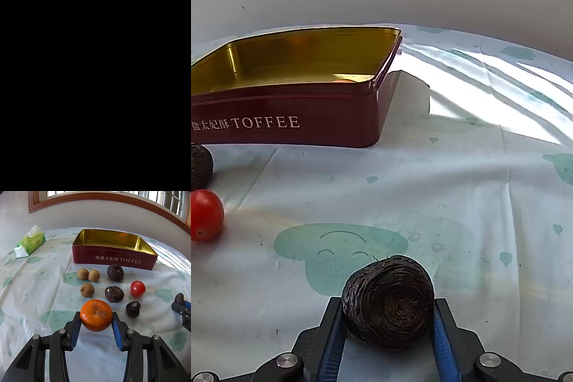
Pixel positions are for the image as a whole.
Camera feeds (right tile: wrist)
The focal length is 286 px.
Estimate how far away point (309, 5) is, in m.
0.509
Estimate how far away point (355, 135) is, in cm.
19.2
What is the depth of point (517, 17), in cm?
43.8
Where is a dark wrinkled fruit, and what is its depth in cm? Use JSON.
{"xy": [388, 308], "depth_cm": 10.5}
